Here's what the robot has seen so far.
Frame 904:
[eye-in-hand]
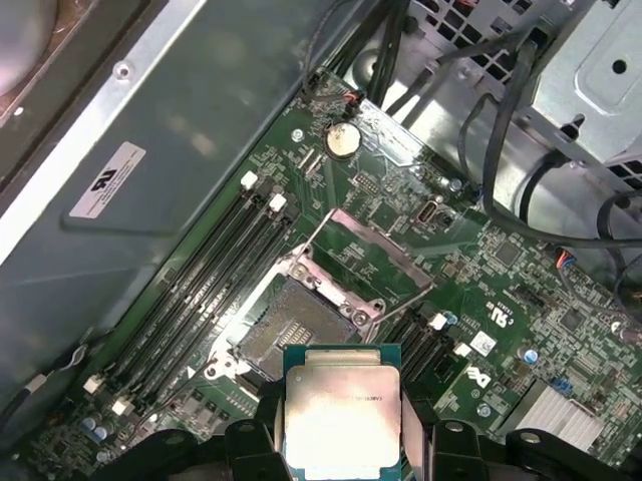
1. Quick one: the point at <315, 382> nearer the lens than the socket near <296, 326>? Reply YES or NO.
YES.
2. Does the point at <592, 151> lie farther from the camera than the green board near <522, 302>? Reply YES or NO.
NO.
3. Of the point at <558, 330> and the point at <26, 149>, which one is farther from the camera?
point at <558, 330>
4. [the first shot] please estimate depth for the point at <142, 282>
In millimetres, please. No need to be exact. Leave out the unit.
239
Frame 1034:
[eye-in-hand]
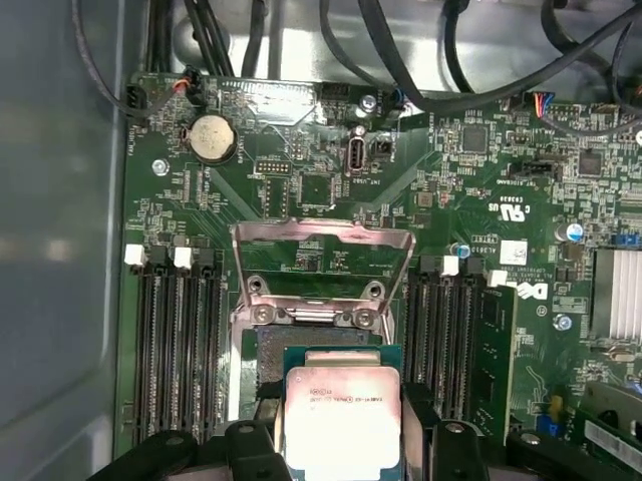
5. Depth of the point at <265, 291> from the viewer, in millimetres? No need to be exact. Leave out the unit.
186
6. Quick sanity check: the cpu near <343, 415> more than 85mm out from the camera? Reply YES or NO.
YES.
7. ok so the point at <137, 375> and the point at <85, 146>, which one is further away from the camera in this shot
point at <137, 375>
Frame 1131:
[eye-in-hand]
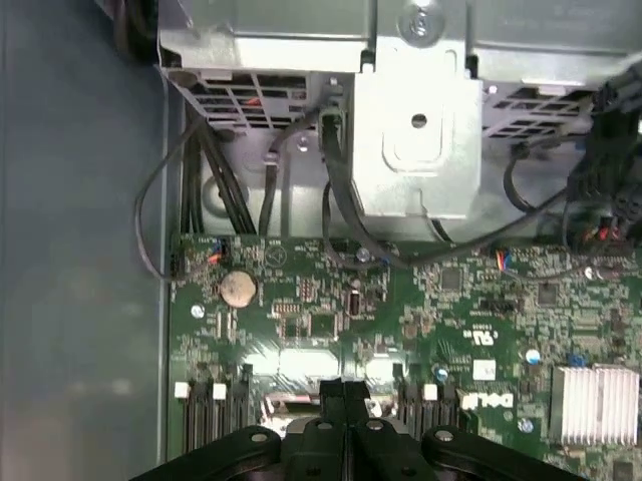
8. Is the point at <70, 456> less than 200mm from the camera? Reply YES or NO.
YES.
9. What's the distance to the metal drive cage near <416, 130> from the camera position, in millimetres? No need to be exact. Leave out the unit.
148
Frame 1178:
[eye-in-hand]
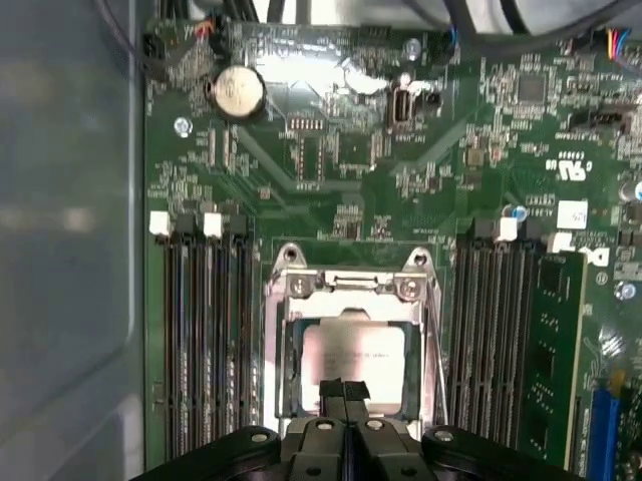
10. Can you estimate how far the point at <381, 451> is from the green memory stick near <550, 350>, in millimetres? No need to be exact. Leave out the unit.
96
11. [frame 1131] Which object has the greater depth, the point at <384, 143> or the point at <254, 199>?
point at <254, 199>
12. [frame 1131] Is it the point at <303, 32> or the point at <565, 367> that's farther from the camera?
point at <565, 367>
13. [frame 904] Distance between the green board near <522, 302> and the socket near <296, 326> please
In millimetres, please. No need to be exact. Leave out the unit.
142
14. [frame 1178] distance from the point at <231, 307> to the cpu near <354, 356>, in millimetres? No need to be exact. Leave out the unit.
57
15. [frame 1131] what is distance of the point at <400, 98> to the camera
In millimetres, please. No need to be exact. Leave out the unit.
148
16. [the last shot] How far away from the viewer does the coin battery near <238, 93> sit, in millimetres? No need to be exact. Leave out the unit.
161
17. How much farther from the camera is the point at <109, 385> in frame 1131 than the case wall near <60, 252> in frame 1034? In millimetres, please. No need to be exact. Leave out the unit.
28
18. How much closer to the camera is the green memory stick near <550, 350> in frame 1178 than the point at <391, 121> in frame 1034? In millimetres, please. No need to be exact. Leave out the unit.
30
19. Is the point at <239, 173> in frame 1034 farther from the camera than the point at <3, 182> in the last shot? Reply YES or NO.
YES.
